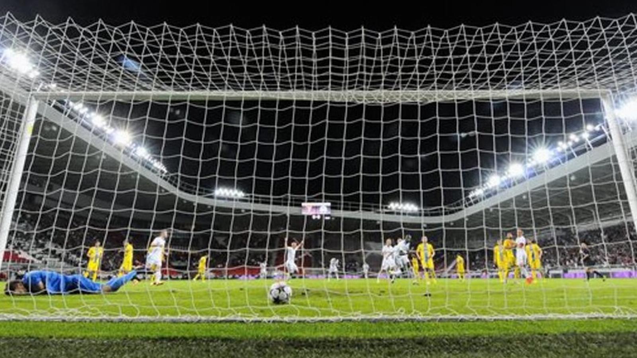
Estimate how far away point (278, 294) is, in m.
5.094
